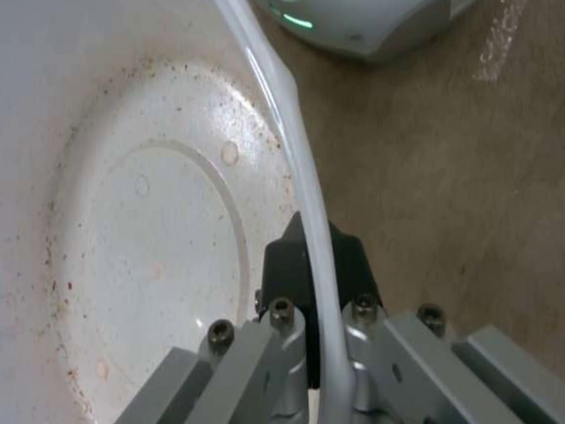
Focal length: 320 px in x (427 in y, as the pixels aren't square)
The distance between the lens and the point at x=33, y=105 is eighteen centimetres.
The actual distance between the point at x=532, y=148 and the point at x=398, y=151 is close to twenty-five centimetres.
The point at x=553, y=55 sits fifty-eight centimetres from the camera.
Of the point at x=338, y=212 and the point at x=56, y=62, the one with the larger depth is the point at x=338, y=212.
